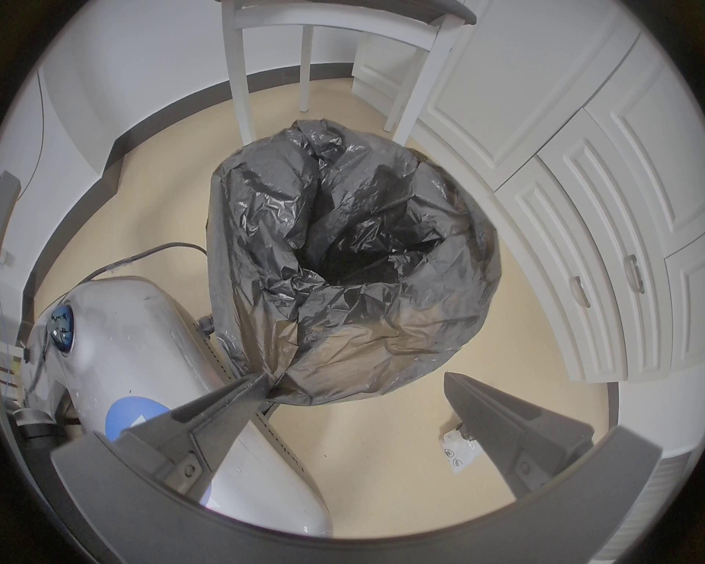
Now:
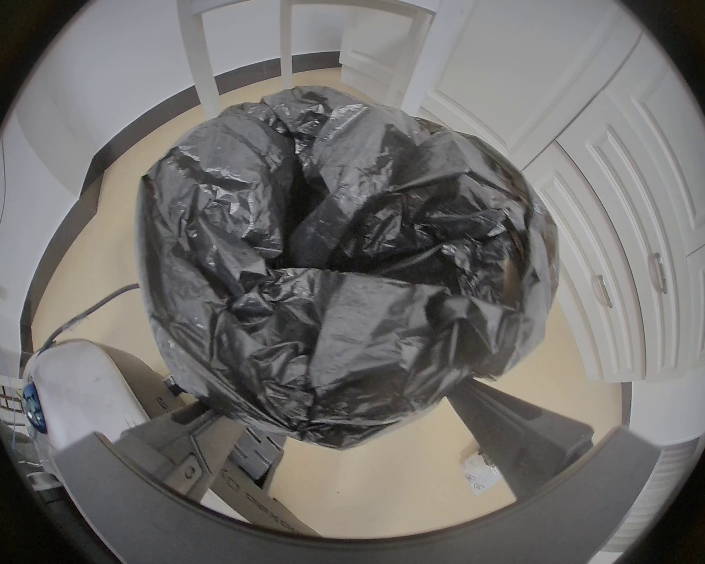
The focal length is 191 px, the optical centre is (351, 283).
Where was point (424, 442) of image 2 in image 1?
[406, 413]
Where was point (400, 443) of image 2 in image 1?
[384, 411]
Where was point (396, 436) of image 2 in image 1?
[381, 403]
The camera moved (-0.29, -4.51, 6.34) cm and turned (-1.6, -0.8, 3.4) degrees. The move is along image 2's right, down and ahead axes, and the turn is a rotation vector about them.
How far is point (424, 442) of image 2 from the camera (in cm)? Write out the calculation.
Match in image 1: (406, 413)
Lens distortion: too large to triangulate
Depth by eye: about 26.8 cm
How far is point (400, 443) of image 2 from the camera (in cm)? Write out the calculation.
Match in image 1: (384, 411)
Lens distortion: too large to triangulate
Depth by eye: about 26.3 cm
